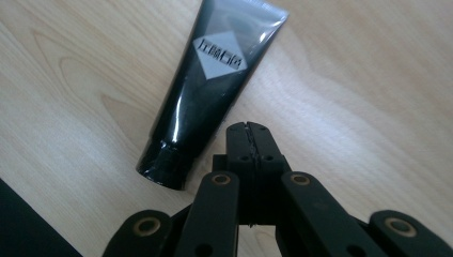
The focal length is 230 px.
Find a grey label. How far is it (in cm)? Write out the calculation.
Position in the image: (219, 53)
Edge pixels: (212, 34), (227, 73)
Apparent size = √((227 - 212)² + (73 - 34)²) = 42 px
True size ≈ 2.9 cm
Distance = focal length × true size / apparent size = 230 × 2.9 / 42 = 15.9 cm
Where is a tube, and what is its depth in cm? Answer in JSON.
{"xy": [238, 24], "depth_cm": 16.0}
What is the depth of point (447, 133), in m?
0.173
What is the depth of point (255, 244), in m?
0.178
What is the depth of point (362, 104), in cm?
17.3
